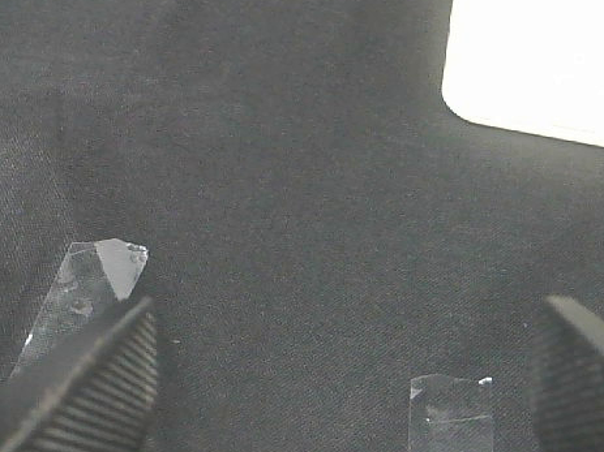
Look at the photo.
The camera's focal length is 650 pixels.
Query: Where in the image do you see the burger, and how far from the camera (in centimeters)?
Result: I can't spot any burger.
Query: Locate the black table cloth with one point.
Result: (294, 121)
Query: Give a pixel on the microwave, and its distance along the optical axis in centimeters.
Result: I can't tell, because I don't see any microwave.
